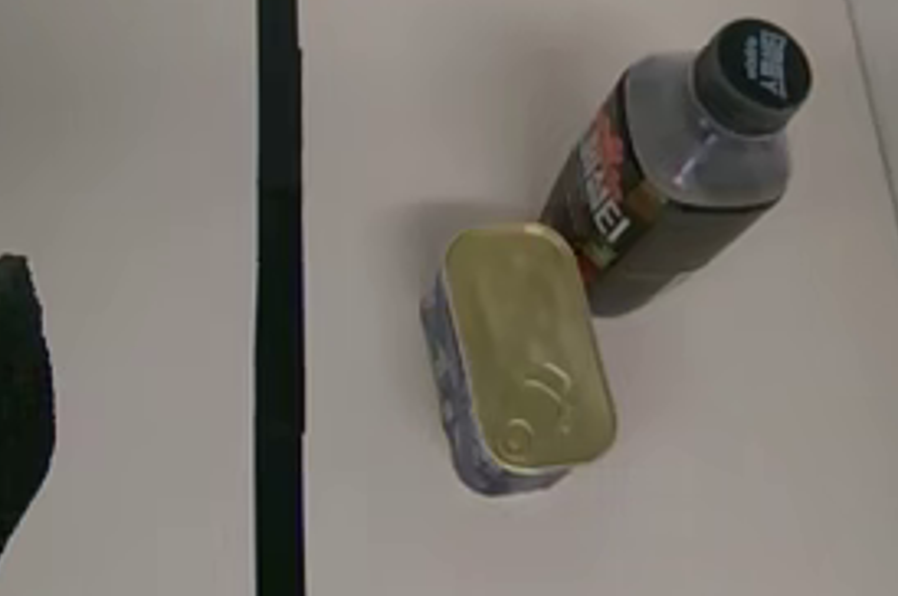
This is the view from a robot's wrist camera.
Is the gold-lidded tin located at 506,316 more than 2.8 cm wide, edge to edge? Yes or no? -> Yes
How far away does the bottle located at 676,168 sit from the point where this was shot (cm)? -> 46.7 cm
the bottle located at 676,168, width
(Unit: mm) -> 76 mm
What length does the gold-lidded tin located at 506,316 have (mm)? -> 105 mm
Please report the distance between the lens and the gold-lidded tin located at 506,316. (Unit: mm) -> 503 mm
